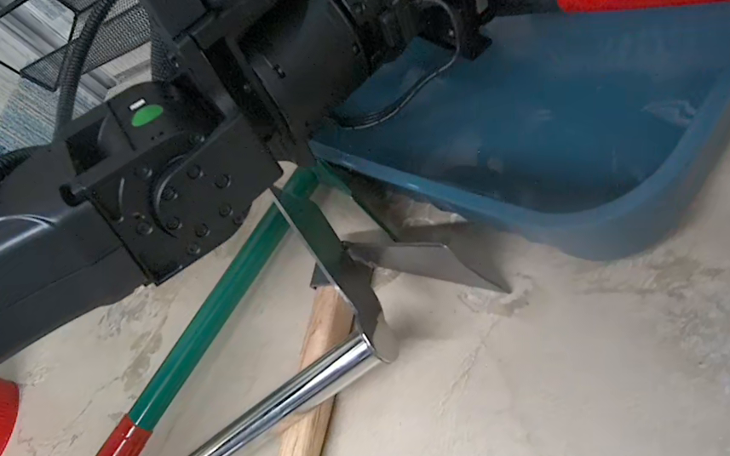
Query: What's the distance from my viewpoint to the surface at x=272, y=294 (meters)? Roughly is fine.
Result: 0.46m
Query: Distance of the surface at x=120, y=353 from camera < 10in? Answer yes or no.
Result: no
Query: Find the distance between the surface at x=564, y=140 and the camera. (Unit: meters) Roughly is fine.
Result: 0.37m
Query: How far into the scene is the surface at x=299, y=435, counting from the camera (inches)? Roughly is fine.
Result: 14in
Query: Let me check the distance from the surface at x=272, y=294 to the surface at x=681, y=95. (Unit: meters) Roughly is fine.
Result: 0.31m
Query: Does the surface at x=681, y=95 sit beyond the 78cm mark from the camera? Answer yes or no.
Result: no
